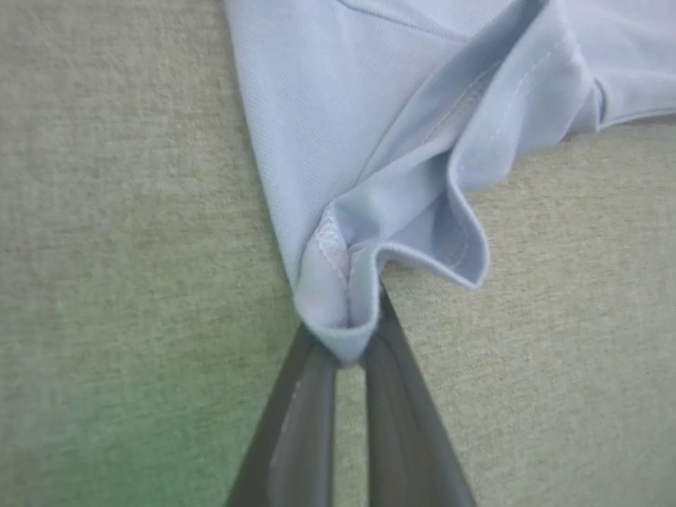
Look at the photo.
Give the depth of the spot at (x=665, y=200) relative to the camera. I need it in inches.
It's roughly 5.9 in from the lens.

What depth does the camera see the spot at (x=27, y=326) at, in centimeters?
I'd say 8.5 cm.

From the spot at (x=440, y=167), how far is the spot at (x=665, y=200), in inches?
Just about 4.9 in.

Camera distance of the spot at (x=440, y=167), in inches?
Approximately 4.1 in.

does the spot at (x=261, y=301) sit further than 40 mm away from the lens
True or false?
true

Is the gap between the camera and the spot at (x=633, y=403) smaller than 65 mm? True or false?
false

